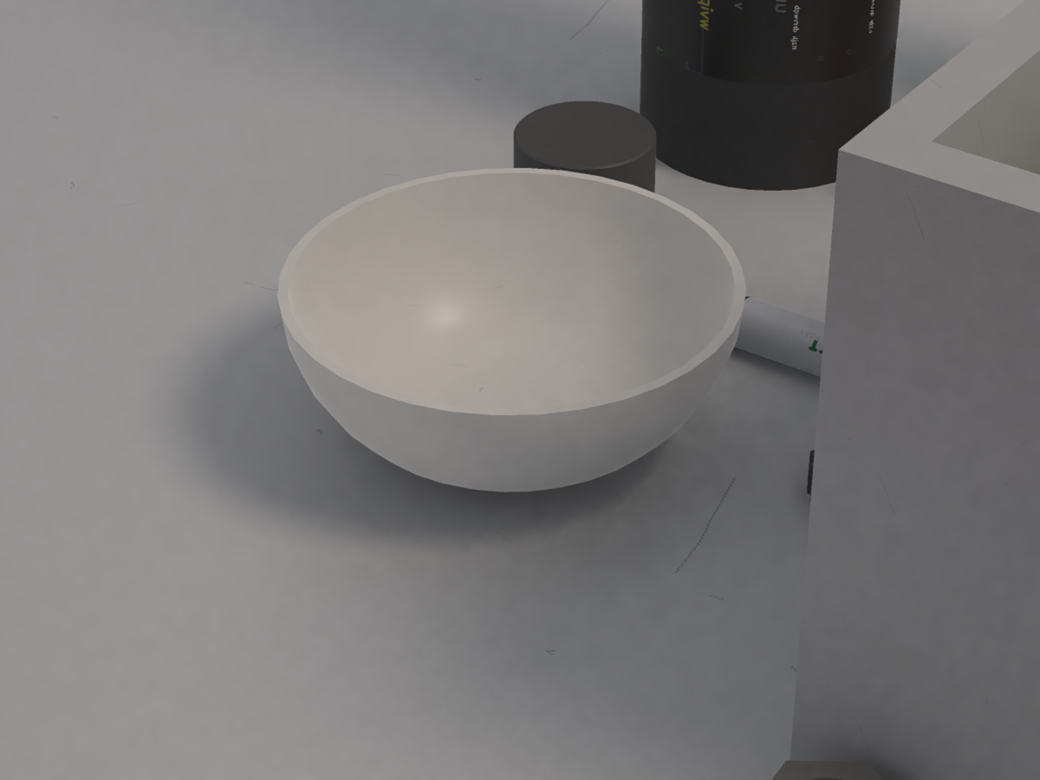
(1) depth of the point at (x=420, y=516) relative to the point at (x=1006, y=766), how much more
(Unit: cm)
Solution: about 12.6cm
(2) depth of the point at (x=199, y=586) relative to the point at (x=893, y=574), how much more
(Unit: cm)
Solution: about 10.9cm
(3) How much distance lies between the point at (x=893, y=574) and the bowl near (x=511, y=323), point to point? (Unit: cm)
Solution: about 22.4cm
(4) What's the range from the camera to the bowl near (x=511, y=323)? (Unit: cm)
Solution: about 72.7cm
